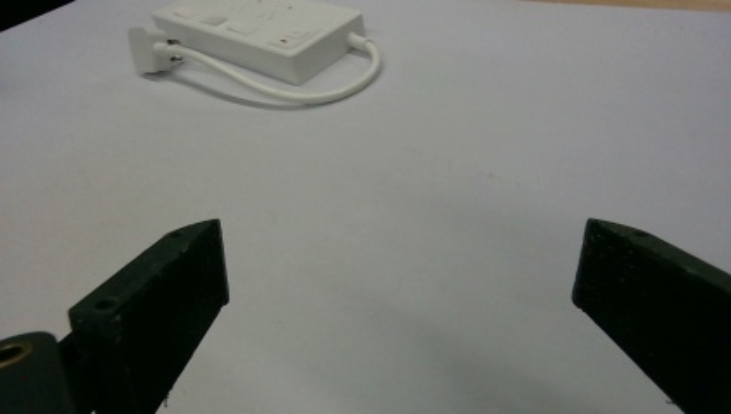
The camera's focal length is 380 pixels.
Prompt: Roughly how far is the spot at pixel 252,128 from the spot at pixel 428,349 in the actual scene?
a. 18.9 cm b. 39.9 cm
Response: a

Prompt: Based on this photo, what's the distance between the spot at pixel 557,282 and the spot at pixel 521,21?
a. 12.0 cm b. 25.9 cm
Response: b

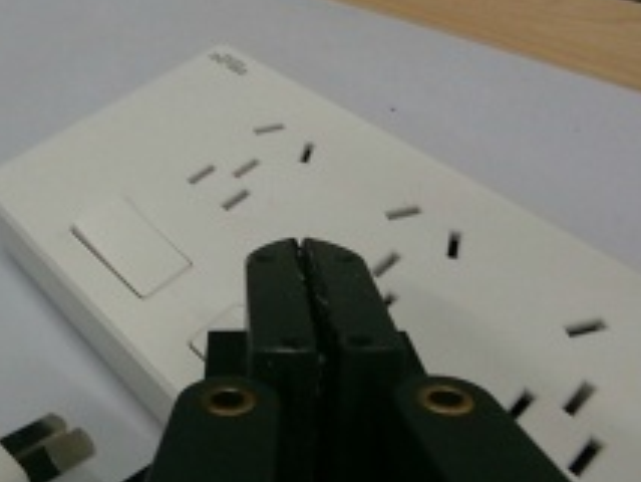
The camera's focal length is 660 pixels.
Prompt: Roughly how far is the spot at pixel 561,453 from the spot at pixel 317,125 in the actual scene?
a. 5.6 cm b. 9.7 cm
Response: b

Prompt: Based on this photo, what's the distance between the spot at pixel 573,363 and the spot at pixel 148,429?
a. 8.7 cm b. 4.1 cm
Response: a

